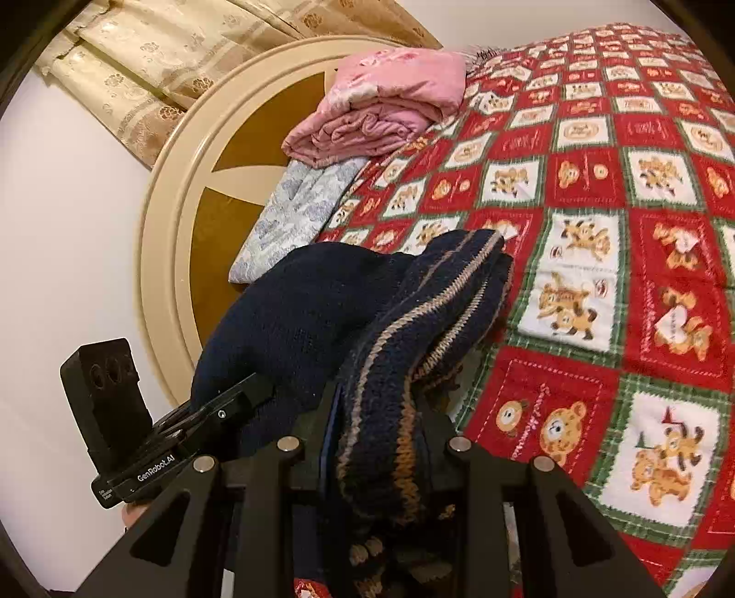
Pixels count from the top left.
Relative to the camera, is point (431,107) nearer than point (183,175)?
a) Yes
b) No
a)
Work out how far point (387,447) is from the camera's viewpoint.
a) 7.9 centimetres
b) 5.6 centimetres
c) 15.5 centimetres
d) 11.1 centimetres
a)
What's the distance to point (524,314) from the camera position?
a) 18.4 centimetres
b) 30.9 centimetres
a)
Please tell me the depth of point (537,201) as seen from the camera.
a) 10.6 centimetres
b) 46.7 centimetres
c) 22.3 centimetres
c)
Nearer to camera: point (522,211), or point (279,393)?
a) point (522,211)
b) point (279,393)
b)
